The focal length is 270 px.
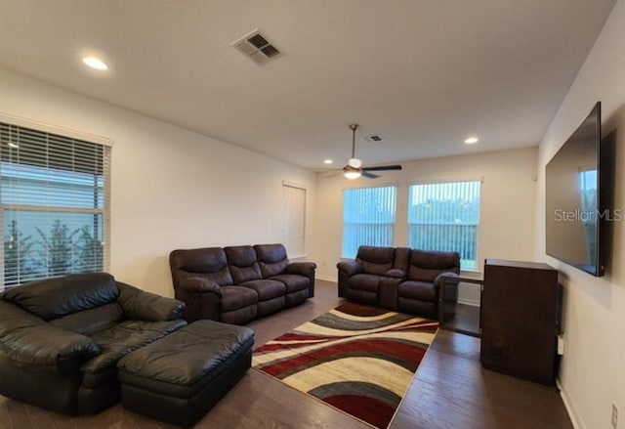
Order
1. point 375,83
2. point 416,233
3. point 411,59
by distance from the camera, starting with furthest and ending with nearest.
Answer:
point 416,233 → point 375,83 → point 411,59

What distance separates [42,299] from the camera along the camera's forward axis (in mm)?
2266

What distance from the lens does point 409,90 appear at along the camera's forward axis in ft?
8.65

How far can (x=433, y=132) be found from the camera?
3.85 meters

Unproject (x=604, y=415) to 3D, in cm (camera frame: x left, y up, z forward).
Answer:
(-168, -115, 153)

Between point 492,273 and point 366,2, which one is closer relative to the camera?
point 366,2

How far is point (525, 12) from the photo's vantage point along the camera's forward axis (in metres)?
1.63

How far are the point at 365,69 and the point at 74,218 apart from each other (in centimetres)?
343

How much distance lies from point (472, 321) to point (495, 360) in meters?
1.33

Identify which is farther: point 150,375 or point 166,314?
point 166,314

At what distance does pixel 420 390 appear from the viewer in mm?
2301

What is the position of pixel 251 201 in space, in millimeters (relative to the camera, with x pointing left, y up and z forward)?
(1175, 244, 5145)

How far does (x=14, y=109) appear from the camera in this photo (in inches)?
100

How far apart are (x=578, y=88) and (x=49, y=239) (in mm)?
5220

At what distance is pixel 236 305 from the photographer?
11.3 ft

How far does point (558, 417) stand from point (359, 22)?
3198mm

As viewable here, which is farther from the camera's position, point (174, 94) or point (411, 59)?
point (174, 94)

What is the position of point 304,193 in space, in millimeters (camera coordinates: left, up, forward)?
(204, 505, 6578)

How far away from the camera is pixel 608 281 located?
5.18 ft

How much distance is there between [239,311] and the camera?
3.49m

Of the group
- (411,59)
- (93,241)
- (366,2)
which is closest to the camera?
(366,2)

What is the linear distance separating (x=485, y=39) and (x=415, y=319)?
3.53 meters

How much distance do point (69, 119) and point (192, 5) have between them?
7.49 ft
